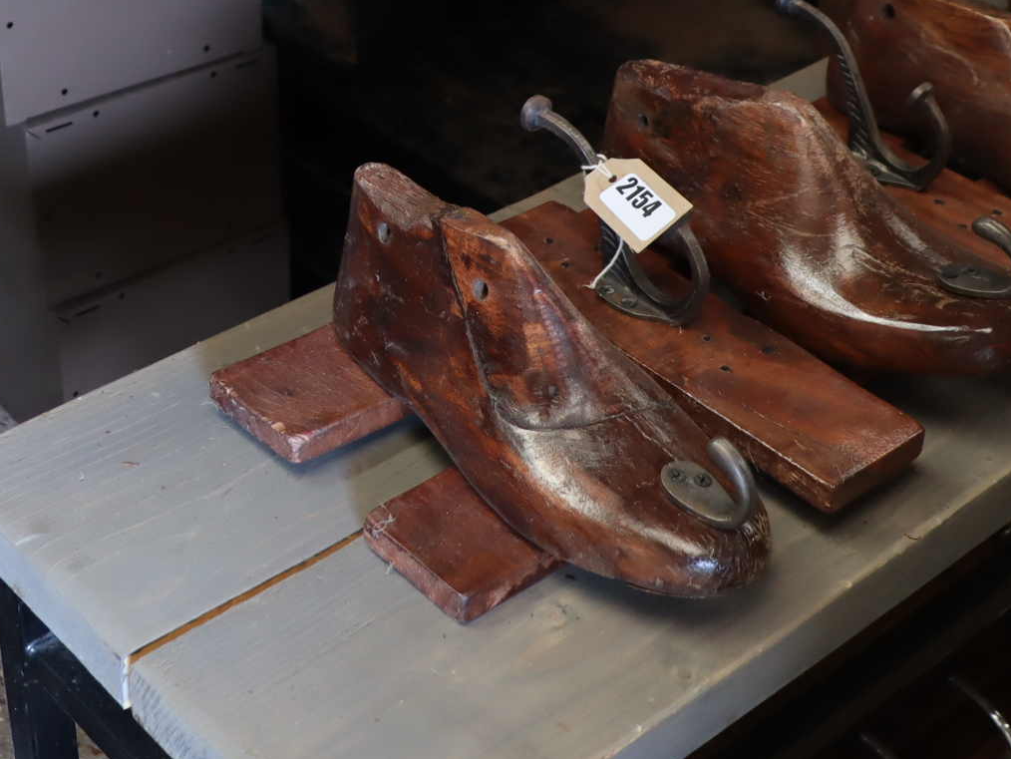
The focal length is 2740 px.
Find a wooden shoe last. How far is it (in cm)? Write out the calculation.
Location: (815, 229)
Endpoints: (616, 82), (1004, 368)
Size in pixels = sqrt((1004 - 616)^2 + (368 - 82)^2) = 482 px
Actual size ≈ 23.8 cm
Distance from the camera = focal length * actual size / size in pixels = 2740 * 23.8 / 482 = 135.3 cm
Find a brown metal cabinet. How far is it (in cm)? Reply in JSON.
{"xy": [48, 84], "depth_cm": 181.9}
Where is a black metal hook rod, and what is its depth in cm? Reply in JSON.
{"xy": [865, 112], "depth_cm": 149.1}
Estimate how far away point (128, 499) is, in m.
1.324
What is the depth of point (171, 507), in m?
1.316
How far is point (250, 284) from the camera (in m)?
2.010
